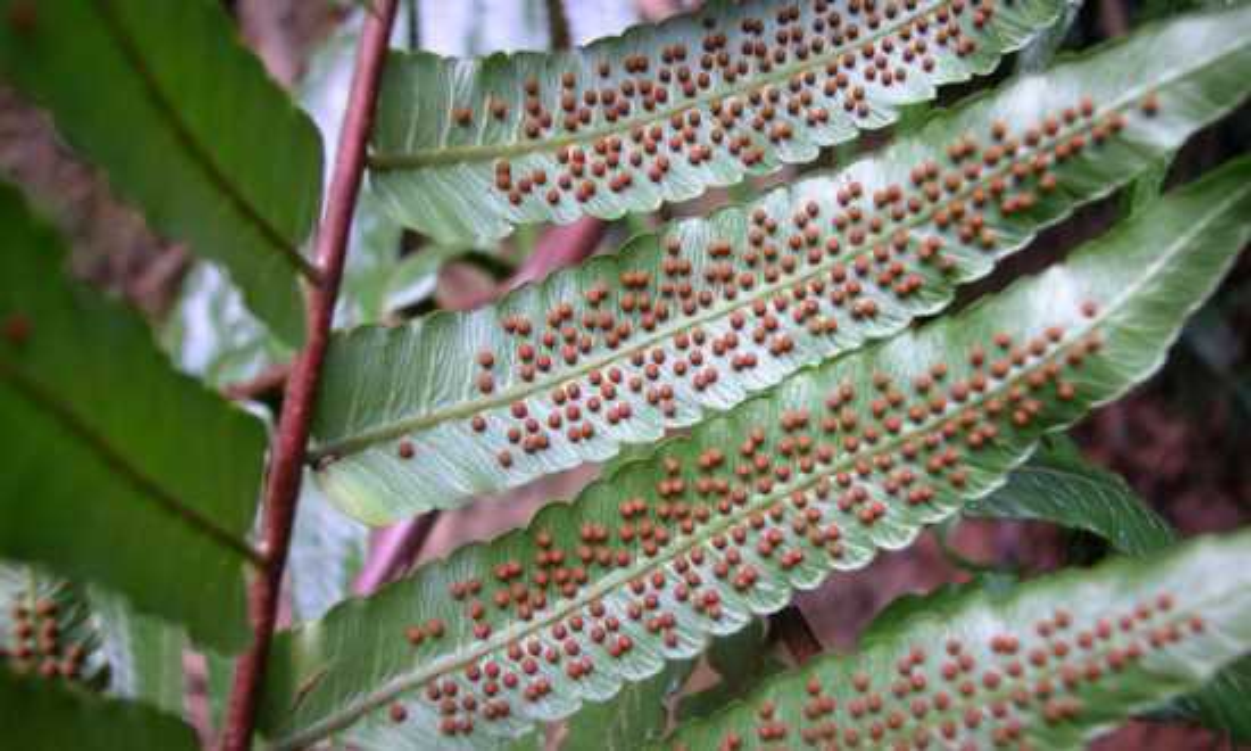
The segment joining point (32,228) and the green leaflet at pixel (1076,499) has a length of 6 in.
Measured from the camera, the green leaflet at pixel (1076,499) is 11 in away.
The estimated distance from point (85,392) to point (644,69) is 4 in.
